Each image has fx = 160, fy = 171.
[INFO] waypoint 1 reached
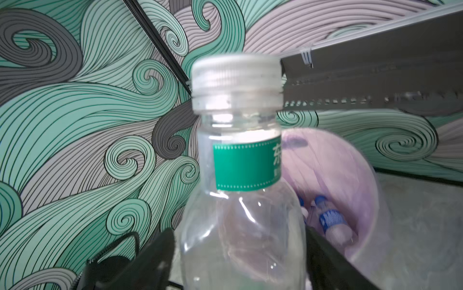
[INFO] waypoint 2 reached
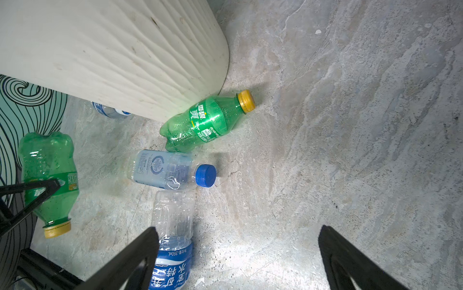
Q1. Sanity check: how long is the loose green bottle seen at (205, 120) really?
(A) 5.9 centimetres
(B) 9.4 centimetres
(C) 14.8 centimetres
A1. C

